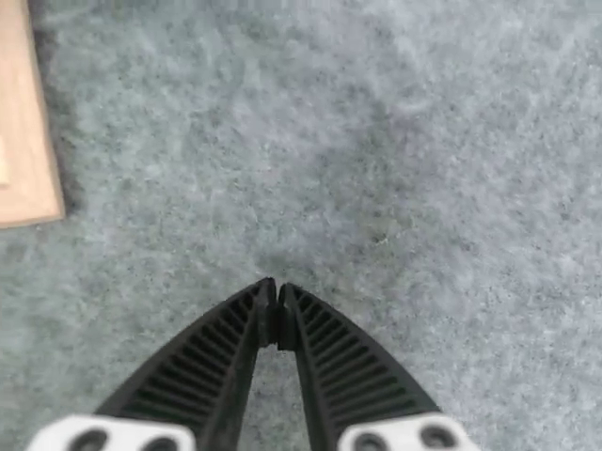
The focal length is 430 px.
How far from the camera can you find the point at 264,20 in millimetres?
154

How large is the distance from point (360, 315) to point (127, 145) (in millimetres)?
98

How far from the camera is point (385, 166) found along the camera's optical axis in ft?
0.536

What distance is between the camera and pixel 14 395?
12.0 cm

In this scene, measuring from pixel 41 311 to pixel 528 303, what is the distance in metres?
0.178

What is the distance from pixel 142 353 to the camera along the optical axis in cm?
13.0

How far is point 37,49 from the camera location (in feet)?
0.426

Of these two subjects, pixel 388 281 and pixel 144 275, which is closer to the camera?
pixel 144 275

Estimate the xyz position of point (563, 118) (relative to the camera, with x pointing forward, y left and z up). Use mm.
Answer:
(194, -121, 46)

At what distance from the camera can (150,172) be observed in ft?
0.448

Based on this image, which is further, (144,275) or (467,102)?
(467,102)

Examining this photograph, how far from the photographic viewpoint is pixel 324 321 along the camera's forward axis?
0.370ft

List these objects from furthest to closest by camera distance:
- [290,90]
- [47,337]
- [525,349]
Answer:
[525,349] → [290,90] → [47,337]

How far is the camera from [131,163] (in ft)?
0.444

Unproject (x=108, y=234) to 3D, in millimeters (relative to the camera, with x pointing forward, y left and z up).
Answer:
(131, 58, -4)

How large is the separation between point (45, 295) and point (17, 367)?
2.1 cm

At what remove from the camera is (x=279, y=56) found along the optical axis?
0.154 m

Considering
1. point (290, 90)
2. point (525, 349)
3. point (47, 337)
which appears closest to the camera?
point (47, 337)

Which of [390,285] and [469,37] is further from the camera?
[469,37]

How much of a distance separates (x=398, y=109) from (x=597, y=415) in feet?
0.522

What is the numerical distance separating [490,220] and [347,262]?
0.067 m

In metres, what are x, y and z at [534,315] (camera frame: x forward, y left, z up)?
(0.179, -0.099, -0.039)

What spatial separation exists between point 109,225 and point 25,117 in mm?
39
